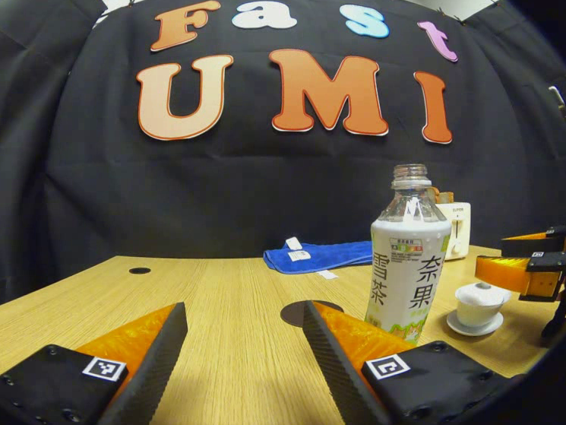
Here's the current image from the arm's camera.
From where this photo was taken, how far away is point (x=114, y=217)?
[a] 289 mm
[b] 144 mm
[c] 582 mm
[c] 582 mm
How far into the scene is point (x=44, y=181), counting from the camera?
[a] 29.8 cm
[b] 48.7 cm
[b] 48.7 cm
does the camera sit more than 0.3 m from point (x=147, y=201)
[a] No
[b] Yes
[b] Yes
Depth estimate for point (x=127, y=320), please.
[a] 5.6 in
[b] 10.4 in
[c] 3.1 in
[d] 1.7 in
[b] 10.4 in
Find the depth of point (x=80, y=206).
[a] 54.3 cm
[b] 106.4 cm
[a] 54.3 cm
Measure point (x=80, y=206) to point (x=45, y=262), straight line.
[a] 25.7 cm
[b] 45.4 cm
[a] 25.7 cm
